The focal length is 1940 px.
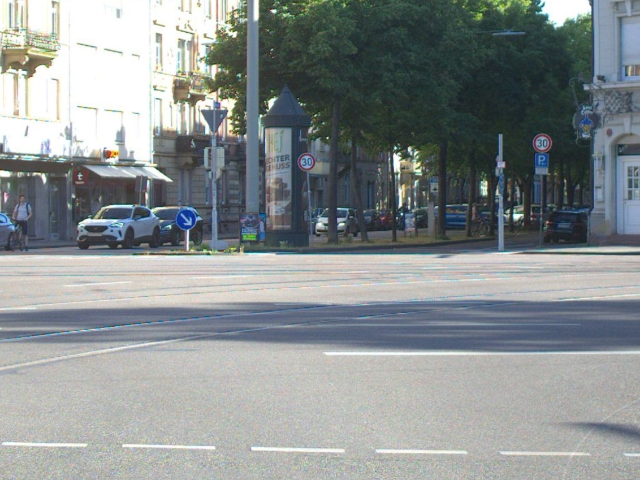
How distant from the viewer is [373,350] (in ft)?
57.7

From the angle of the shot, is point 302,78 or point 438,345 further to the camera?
point 302,78

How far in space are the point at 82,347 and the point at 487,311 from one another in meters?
6.74

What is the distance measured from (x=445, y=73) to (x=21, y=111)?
1958 cm

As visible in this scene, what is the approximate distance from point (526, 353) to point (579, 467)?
21.9 feet

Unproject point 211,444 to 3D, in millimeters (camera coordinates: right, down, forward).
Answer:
(-622, 1159, 11076)

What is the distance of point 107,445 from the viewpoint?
432 inches

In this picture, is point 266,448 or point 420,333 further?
point 420,333

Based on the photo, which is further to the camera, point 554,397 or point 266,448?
point 554,397

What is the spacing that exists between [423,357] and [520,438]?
521 centimetres

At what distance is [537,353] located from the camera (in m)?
17.4

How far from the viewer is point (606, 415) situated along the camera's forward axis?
12898mm

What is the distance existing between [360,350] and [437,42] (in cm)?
5269

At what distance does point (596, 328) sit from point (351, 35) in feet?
154

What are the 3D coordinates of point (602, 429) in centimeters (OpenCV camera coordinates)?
(176, 117, 1214)

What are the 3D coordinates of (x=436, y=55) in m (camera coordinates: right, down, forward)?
(4.12, -6.53, 68.95)

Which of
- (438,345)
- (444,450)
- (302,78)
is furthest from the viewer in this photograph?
(302,78)

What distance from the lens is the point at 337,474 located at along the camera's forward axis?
1017cm

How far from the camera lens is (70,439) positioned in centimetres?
1111

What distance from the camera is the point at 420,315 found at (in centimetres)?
2190

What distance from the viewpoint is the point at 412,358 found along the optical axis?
55.0 feet

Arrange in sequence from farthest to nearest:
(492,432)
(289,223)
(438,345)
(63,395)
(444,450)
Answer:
(289,223) → (438,345) → (63,395) → (492,432) → (444,450)

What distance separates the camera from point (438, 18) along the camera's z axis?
71261 millimetres
